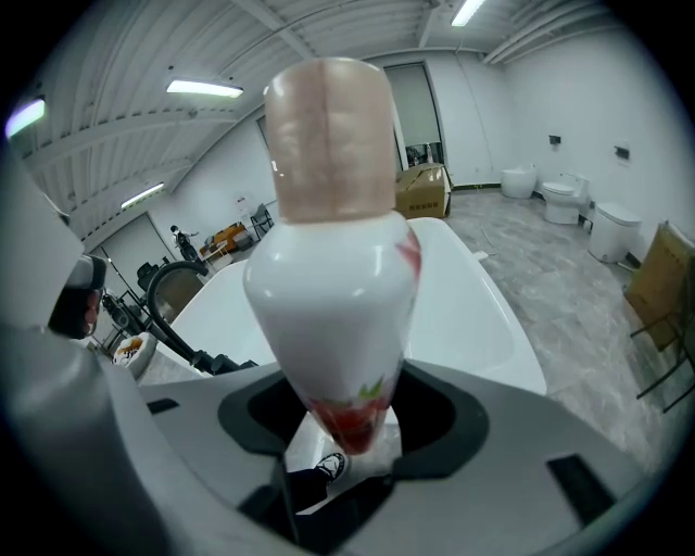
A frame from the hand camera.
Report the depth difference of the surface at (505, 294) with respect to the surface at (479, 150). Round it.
-128 cm
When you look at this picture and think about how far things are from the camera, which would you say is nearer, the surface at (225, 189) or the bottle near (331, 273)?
the bottle near (331, 273)
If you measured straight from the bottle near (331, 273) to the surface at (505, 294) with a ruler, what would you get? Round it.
132 cm
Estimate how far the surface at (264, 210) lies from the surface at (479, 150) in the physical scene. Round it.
468 cm
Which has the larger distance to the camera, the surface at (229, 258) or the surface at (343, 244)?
the surface at (229, 258)
